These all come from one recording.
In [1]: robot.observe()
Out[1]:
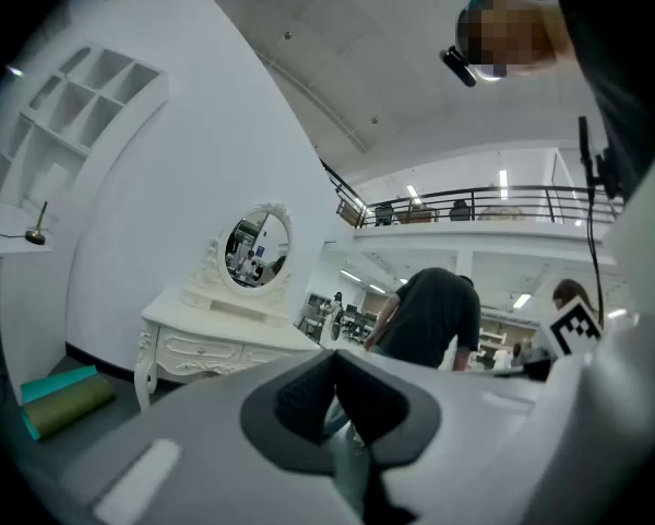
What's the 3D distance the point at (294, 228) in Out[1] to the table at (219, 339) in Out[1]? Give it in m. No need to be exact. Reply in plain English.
Looks like 0.9 m.
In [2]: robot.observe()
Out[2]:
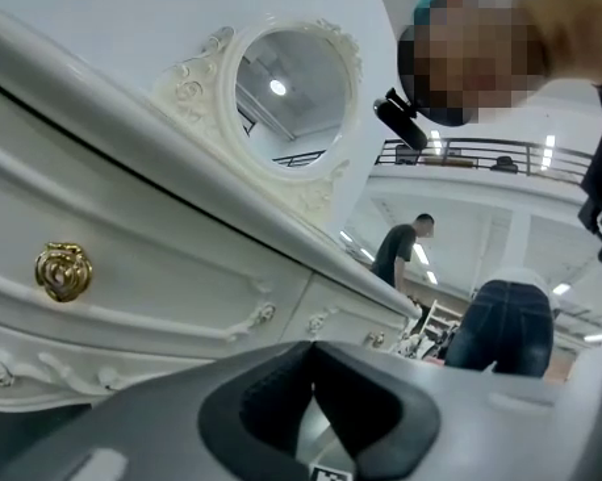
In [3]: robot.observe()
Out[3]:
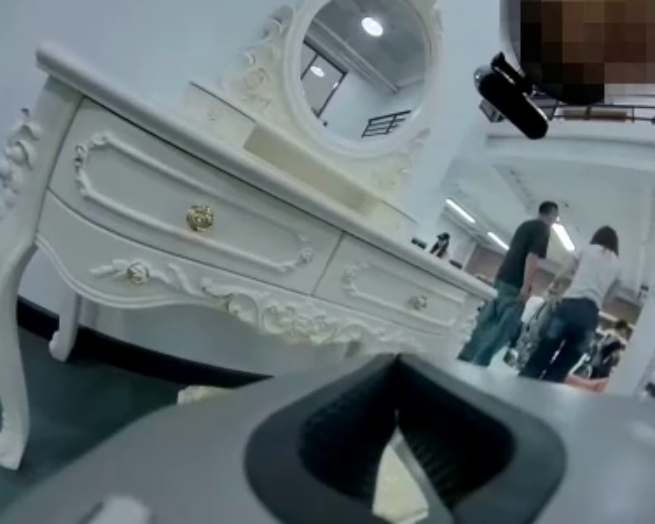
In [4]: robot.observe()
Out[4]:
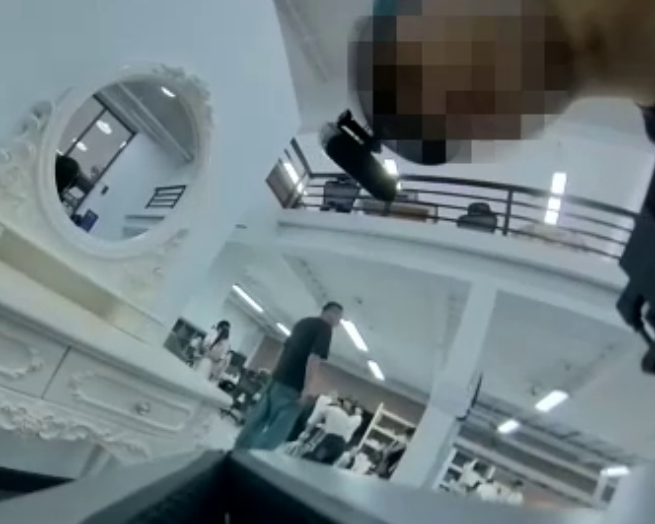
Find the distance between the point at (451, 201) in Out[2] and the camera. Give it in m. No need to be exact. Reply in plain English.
2.3 m or so.
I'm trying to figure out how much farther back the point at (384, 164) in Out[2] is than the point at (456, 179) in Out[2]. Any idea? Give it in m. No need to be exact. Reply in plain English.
About 0.9 m.
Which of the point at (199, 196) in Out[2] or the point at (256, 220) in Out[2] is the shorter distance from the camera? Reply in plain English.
That's the point at (199, 196) in Out[2].
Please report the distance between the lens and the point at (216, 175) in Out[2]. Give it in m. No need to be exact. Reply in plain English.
The depth is 0.1 m.
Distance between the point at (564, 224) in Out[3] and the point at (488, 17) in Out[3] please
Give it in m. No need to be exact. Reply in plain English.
Best guess: 4.1 m.
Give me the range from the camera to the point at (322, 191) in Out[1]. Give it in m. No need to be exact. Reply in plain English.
The camera is 1.4 m from the point at (322, 191) in Out[1].
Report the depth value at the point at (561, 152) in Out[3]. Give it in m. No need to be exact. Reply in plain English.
Roughly 1.9 m.
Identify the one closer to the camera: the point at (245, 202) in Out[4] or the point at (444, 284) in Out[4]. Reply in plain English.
Should be the point at (245, 202) in Out[4].
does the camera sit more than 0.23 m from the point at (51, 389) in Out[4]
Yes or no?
yes
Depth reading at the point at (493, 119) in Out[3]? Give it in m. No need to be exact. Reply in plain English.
Roughly 2.7 m.
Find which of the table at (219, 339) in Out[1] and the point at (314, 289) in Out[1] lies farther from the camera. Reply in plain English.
The point at (314, 289) in Out[1] is more distant.
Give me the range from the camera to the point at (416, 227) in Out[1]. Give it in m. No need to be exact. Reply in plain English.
I'd say 2.7 m.
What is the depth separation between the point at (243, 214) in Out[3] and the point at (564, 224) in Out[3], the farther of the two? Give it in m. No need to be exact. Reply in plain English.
That's about 2.9 m.
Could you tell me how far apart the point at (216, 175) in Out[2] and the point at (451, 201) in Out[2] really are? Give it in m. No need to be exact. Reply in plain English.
Approximately 3.0 m.
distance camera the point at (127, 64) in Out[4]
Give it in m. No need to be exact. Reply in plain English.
Its depth is about 0.7 m.
